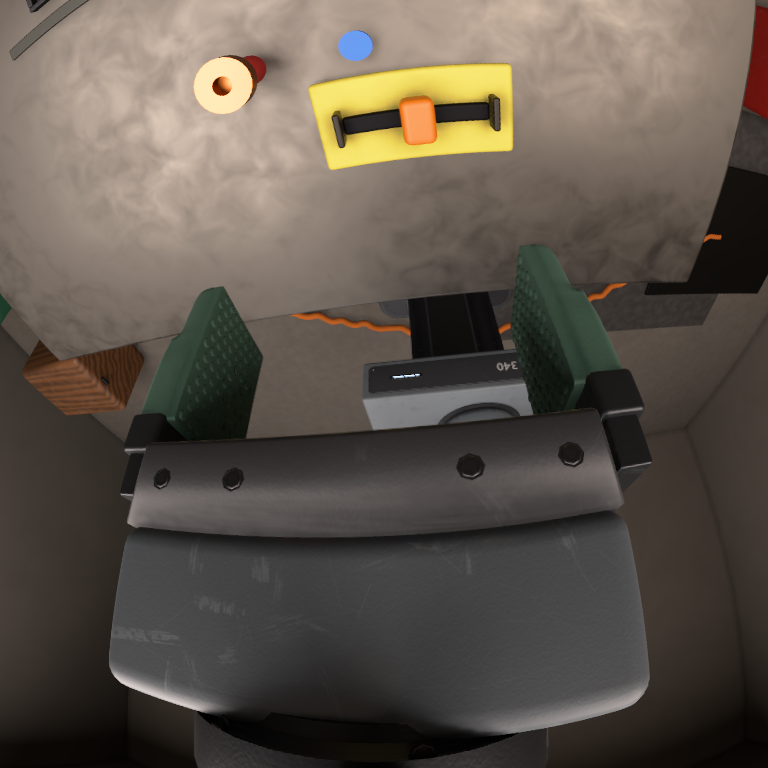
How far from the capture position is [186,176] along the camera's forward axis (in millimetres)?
406

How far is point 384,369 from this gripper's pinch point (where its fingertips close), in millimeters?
536

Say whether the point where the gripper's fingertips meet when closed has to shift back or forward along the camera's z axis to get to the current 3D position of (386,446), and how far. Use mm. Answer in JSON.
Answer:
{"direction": "back", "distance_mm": 61}

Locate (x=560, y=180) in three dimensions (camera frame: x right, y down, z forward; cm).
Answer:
(22.6, -26.1, 41.8)

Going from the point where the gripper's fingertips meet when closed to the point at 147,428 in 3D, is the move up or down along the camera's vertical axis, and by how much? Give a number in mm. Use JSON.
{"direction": "down", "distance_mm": 38}

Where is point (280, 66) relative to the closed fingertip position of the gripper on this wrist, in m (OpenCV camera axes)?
(-0.107, -0.312, 0.181)

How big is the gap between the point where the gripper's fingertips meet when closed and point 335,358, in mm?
1795

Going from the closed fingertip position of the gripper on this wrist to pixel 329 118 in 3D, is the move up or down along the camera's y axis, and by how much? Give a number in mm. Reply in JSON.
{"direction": "up", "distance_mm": 263}

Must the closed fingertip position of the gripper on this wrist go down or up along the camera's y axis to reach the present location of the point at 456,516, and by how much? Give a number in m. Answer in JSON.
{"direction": "down", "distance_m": 0.047}

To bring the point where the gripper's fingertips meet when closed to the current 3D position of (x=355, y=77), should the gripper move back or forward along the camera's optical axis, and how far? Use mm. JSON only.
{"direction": "forward", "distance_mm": 190}

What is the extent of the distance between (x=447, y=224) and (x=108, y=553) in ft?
10.534

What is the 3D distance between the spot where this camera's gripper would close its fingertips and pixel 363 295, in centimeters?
47.0

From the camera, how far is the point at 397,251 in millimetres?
520

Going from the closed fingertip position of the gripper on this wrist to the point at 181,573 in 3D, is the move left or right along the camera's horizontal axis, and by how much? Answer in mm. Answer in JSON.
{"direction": "left", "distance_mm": 32}

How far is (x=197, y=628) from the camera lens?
5.1 centimetres

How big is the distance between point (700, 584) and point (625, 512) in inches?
33.59

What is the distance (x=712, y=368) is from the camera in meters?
1.961

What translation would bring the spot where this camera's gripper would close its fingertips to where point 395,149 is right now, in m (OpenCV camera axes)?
(0.016, -0.240, 0.260)

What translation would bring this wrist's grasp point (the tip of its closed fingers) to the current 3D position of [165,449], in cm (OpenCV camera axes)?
(-4.4, 4.1, -5.4)

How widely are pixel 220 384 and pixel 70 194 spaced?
0.563m
